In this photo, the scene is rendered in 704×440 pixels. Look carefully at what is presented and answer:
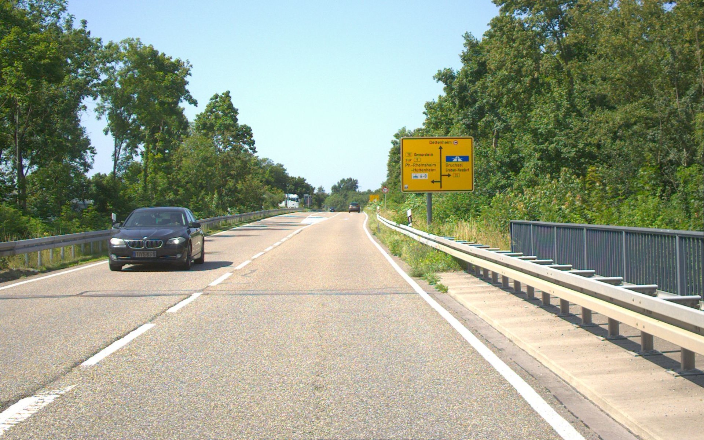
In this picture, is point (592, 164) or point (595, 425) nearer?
point (595, 425)

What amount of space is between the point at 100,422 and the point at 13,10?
155ft

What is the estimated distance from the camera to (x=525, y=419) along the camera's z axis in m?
8.53

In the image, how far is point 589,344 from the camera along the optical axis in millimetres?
12141

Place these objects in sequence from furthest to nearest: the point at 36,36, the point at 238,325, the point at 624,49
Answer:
1. the point at 36,36
2. the point at 624,49
3. the point at 238,325

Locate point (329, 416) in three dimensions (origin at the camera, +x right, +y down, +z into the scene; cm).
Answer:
(-14, 138, 869)

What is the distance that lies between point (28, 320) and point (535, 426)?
900cm

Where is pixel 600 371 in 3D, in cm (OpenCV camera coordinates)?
(205, 126, 1027)

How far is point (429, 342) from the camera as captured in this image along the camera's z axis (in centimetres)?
1318

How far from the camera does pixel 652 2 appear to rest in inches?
1413

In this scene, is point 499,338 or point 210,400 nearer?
point 210,400

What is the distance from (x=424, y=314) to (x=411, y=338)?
2.92m

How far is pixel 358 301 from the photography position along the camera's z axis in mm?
18916

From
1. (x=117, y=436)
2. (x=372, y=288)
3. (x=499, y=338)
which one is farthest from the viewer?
(x=372, y=288)

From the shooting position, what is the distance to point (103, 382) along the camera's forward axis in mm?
10193

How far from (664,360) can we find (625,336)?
5.85 ft

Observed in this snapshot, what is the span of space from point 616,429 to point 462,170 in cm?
4921

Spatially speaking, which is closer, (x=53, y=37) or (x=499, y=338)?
(x=499, y=338)

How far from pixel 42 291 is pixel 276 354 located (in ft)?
32.8

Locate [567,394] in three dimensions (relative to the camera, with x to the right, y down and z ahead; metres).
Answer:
(1.68, 1.37, 9.69)

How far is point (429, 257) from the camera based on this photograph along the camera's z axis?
2916 centimetres

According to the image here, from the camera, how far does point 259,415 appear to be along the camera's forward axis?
8696 mm

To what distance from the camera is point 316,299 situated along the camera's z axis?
759 inches
